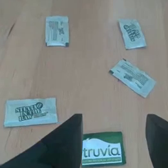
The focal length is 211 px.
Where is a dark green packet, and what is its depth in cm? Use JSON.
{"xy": [103, 148], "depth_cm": 24.4}
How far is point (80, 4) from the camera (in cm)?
35.7
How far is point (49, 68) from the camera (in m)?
0.29
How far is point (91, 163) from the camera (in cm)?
23.6
